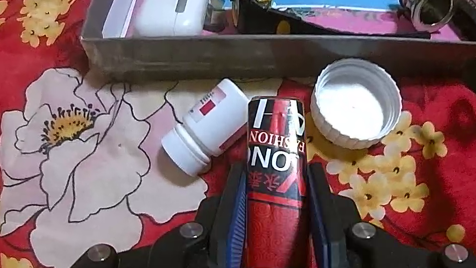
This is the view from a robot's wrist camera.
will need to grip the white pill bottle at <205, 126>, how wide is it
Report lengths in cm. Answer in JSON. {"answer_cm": 2.5}
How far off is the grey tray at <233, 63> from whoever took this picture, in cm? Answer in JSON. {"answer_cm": 16.9}
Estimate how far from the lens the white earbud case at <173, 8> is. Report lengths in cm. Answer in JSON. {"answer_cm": 17.2}
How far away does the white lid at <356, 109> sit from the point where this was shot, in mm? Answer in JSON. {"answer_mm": 169}
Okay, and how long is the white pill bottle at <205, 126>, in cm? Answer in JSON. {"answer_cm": 4.8}
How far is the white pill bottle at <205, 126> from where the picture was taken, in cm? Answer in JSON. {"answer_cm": 14.0}
